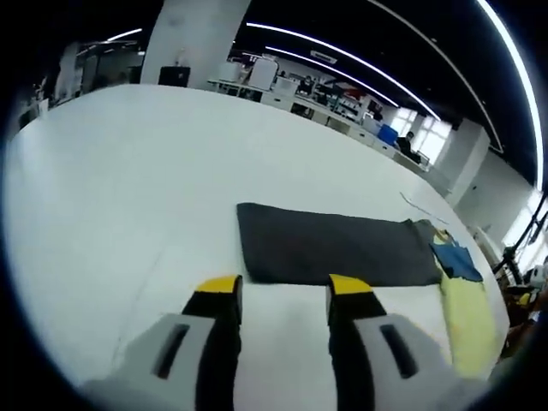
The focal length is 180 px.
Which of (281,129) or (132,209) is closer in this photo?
(132,209)

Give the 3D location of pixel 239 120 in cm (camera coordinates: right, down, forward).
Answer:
(-12.3, -23.0, 46.8)

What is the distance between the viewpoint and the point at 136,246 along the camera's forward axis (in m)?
0.11

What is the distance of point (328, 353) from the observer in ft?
0.31

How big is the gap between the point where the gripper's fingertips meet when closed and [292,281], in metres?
0.03

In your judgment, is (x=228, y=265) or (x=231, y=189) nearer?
(x=228, y=265)

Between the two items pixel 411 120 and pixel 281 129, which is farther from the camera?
pixel 411 120

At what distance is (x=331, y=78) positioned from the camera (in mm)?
4980

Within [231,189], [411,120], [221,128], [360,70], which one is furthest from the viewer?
[411,120]

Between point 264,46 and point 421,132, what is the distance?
5932 millimetres

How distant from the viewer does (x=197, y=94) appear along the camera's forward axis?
661mm

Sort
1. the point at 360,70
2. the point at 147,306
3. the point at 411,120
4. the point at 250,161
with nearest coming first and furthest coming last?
the point at 147,306
the point at 250,161
the point at 360,70
the point at 411,120

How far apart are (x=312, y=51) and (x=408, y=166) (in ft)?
15.04

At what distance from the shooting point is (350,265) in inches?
6.94

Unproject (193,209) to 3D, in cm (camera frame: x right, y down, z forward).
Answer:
(-9.0, 0.8, 16.7)

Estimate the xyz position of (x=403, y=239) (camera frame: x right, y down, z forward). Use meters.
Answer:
(0.208, 0.066, 0.255)

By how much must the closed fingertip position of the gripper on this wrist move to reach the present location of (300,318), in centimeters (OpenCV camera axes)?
(1.7, 3.9, -0.8)

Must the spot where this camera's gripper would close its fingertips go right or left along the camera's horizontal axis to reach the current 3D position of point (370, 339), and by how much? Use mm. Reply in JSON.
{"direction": "right", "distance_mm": 36}

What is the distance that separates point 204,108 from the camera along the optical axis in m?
0.49

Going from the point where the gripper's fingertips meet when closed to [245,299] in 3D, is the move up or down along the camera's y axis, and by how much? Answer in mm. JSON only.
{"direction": "down", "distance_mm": 21}

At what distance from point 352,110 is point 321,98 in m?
1.47

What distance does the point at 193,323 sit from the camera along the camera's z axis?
5.5cm

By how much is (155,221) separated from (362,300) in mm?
173

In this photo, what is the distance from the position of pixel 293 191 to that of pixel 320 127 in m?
0.67

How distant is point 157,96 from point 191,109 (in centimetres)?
29.6

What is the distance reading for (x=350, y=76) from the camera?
473.7 centimetres

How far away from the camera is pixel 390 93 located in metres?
4.87
